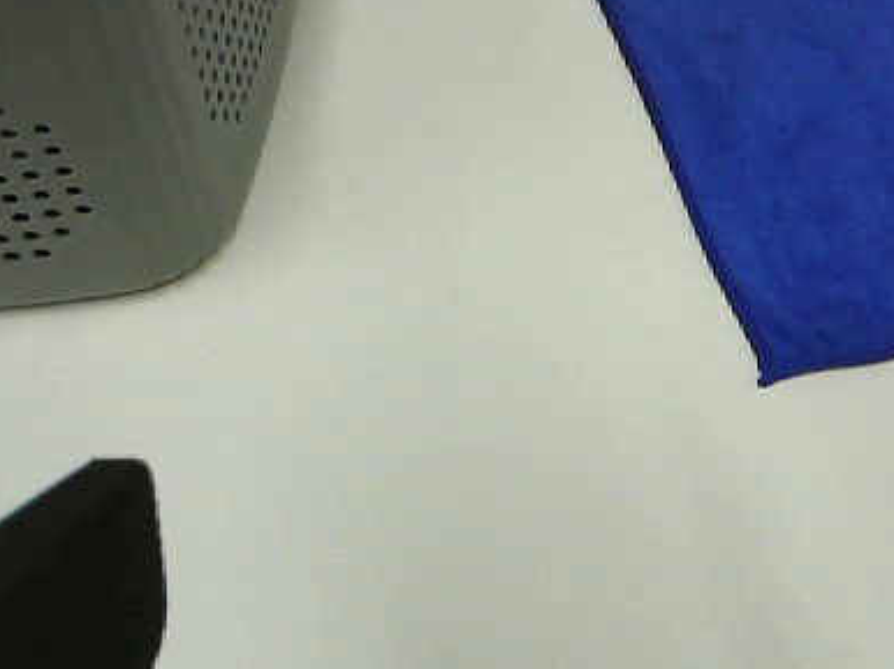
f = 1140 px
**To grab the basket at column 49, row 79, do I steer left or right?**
Left

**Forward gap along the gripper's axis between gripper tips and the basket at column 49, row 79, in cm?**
Approx. 25.3 cm

